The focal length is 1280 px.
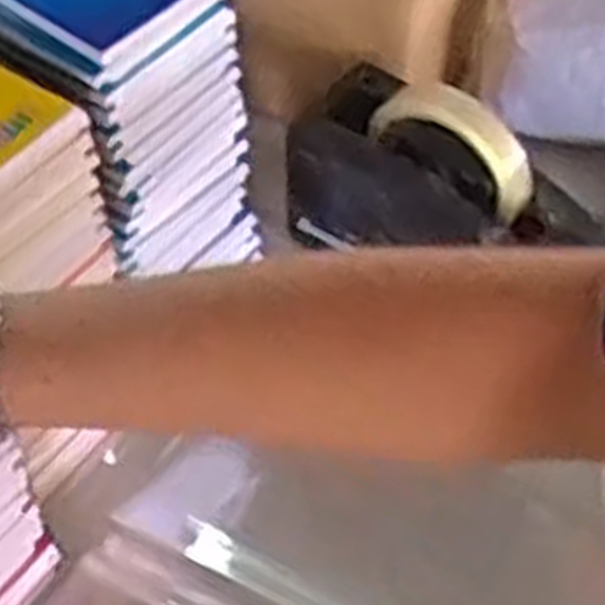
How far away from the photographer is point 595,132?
0.770 metres

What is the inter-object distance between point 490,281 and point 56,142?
230mm

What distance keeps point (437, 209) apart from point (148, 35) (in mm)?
189

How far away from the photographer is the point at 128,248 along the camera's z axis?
625 millimetres

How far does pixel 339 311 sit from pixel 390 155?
1.075 ft

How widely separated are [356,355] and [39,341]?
9.1 centimetres

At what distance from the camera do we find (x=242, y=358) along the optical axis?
37.3 centimetres

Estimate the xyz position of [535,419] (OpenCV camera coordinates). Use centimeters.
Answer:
(7.0, 3.5, 38.5)

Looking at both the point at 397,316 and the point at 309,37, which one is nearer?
the point at 397,316

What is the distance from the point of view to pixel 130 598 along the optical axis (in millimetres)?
624

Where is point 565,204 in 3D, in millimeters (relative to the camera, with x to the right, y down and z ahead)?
(137, -51, 670)

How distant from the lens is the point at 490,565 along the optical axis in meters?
0.623

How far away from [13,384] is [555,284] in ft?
0.527

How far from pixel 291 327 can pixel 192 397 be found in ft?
0.118

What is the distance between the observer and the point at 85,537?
63.8cm

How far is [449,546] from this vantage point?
62.3 cm

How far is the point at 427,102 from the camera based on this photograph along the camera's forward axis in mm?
663

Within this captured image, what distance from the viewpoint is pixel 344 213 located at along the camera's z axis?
70.7 cm

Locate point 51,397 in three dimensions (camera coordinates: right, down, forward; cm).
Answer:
(-7.1, 2.7, 36.3)
